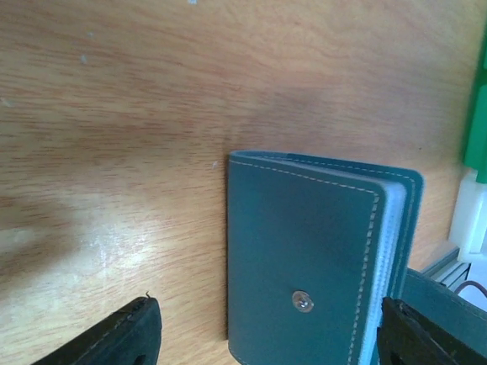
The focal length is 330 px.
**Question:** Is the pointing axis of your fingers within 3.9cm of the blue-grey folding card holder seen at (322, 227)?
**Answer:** yes

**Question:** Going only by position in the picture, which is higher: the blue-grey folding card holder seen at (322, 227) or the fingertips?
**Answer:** the blue-grey folding card holder seen at (322, 227)

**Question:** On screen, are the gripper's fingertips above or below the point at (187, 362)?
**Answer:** above

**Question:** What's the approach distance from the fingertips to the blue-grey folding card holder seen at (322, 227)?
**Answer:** 3.0cm

